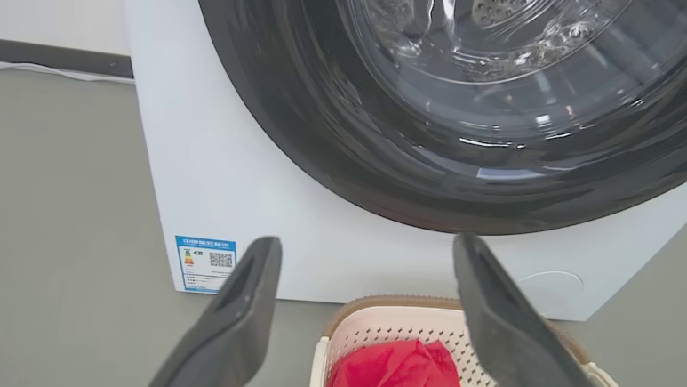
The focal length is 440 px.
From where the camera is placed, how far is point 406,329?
52.3 cm

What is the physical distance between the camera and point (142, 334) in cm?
60.4

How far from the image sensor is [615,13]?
388 mm

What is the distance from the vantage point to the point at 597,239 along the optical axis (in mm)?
543

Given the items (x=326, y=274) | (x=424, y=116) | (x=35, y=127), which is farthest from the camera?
(x=35, y=127)

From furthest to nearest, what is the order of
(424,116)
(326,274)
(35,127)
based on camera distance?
(35,127), (326,274), (424,116)

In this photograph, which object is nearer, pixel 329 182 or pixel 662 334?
pixel 329 182

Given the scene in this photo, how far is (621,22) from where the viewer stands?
391mm

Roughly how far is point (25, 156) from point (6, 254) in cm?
25.8

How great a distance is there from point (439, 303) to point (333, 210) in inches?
6.58

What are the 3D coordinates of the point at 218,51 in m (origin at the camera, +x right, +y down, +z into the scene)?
(-0.103, -0.117, 0.373)

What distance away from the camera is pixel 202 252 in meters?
0.60

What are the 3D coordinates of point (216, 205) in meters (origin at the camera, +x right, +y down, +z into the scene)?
(-0.152, 0.014, 0.532)

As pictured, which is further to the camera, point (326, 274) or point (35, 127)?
point (35, 127)

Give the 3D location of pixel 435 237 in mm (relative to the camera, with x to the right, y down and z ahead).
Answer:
(116, 55, 541)

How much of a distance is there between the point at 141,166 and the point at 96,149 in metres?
0.11

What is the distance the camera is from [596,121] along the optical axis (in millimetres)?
424

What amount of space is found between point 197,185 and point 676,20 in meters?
0.51

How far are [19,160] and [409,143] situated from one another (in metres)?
0.78

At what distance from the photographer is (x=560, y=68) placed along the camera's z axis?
0.42m

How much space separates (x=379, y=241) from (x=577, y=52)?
30.4 cm

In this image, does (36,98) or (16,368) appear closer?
(16,368)

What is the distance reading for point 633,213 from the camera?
0.51 m
